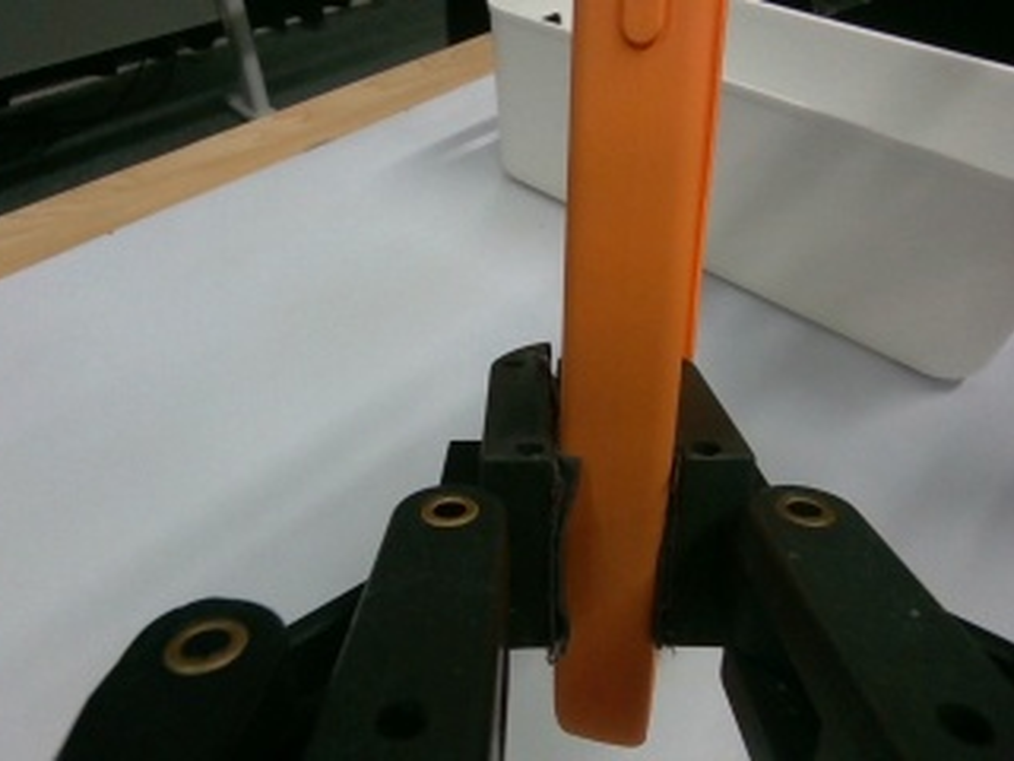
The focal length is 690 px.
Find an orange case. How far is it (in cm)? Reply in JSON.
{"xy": [648, 39], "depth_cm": 6.4}
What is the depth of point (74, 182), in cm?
157.3
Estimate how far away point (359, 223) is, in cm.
36.7
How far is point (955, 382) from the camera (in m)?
0.293
